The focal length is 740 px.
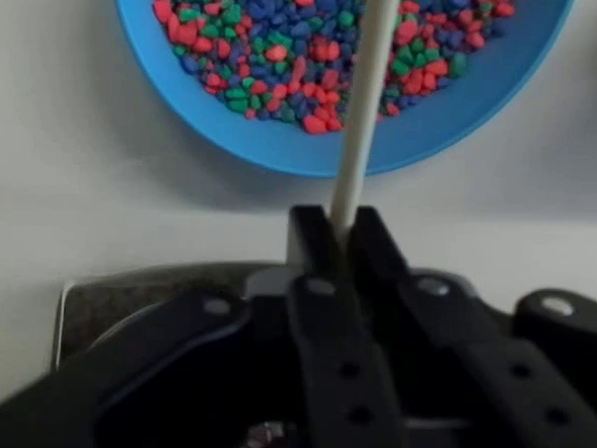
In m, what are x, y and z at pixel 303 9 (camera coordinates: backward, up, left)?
(-0.304, 0.088, -0.002)

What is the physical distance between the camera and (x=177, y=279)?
1.252ft

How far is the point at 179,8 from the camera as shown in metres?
0.288

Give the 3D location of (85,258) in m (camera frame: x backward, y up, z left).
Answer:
(-0.374, -0.018, 0.110)

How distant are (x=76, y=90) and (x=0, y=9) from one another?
4.9 cm

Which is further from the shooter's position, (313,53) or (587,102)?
(587,102)

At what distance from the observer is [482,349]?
0.354 feet

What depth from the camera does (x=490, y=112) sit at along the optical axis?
0.307m

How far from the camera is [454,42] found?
317 mm

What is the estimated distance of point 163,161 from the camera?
357mm

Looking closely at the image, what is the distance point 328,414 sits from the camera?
0.091 meters

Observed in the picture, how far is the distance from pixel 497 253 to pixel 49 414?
0.348 metres

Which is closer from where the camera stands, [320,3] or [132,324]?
[132,324]

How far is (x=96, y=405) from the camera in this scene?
0.095 metres

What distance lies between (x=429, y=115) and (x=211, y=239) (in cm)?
12.8

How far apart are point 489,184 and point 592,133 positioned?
0.055m

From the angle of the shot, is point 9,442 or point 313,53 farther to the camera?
point 313,53

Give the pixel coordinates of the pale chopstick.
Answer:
(380,13)
